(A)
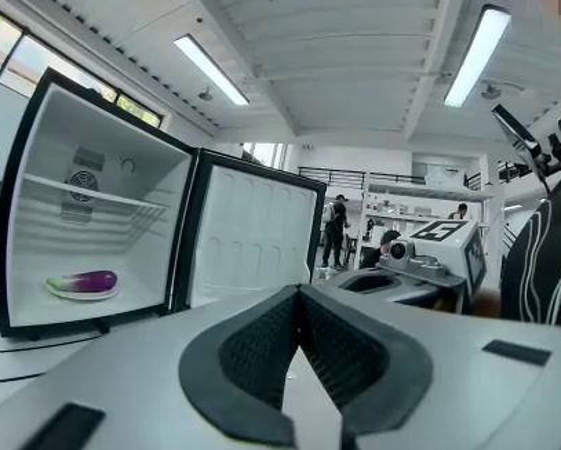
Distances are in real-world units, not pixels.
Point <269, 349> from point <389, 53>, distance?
About 8.5 ft.
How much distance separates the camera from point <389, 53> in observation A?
About 5.1 ft.
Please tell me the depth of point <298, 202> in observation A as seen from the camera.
About 2.2 ft.
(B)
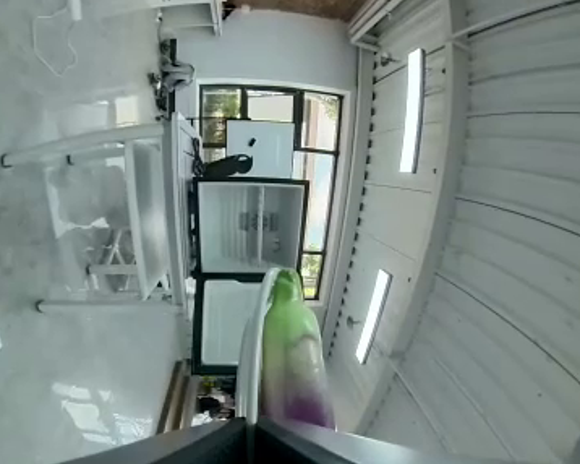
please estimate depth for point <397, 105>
About 10.4 ft.
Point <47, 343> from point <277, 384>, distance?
About 4.6 ft.
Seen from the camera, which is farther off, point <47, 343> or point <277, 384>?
Point <47, 343>.
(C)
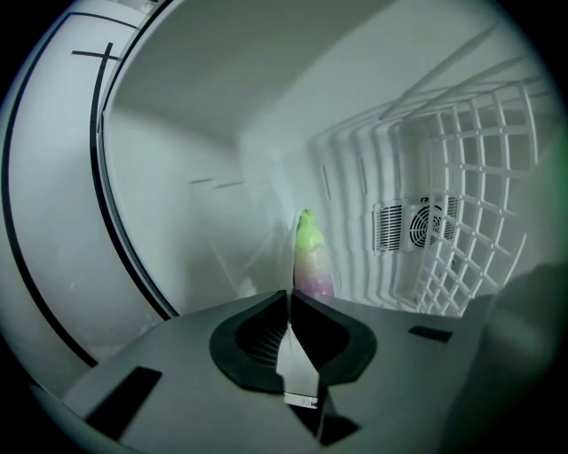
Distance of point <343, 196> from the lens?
About 0.7 ft.
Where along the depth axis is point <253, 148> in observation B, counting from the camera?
About 10.8 ft.
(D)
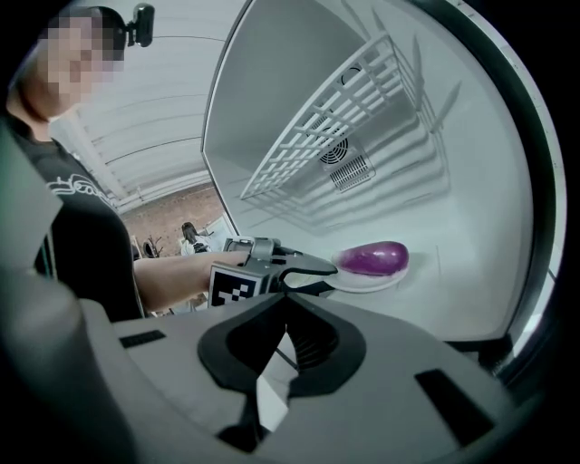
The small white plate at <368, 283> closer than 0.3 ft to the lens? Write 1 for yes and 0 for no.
0
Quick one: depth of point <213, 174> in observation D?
About 1.0 ft.
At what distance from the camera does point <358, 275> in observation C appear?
About 0.9 ft.
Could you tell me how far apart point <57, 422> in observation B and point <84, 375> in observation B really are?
About 1.2 ft.
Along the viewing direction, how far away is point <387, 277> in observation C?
About 0.8 ft.
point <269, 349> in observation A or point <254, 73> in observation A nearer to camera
Point <269, 349> in observation A.
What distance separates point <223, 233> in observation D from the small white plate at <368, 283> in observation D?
About 6.6 ft.
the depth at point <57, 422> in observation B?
About 2.1 ft.
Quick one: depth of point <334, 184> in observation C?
About 0.7 ft.
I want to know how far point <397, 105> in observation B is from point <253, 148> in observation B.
About 6.4 ft.
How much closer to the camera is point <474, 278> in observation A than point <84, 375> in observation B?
2.7 ft.
